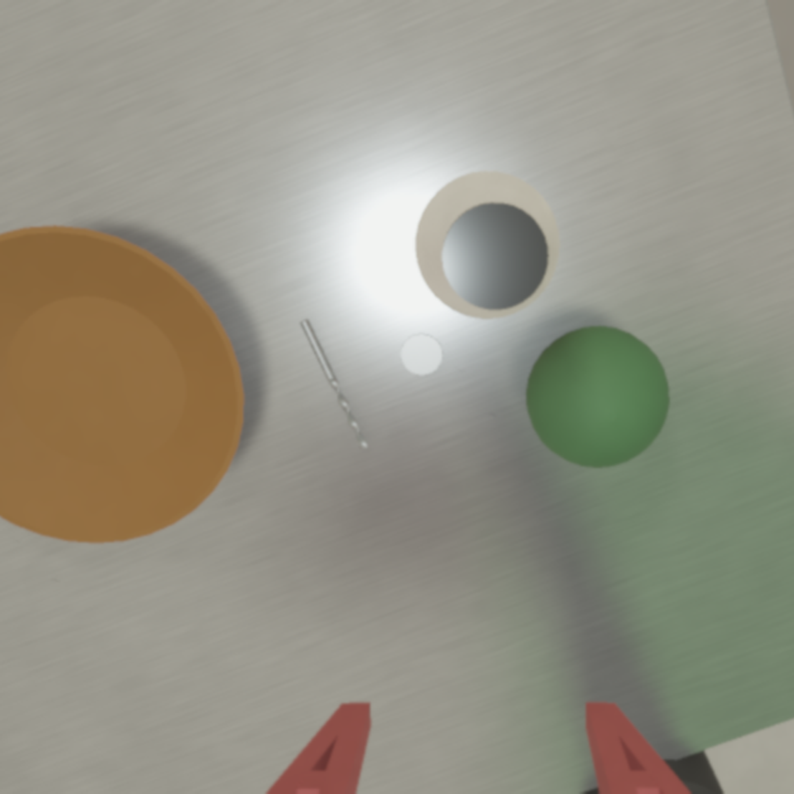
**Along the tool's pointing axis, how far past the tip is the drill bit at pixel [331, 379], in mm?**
about 259 mm

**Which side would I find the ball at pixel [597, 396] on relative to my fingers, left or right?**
right

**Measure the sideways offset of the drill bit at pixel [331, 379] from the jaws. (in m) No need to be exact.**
left by 0.07 m

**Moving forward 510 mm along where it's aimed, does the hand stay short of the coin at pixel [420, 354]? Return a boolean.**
false

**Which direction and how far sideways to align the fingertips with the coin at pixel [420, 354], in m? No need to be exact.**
left by 0.03 m

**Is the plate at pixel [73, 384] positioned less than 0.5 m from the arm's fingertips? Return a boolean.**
true

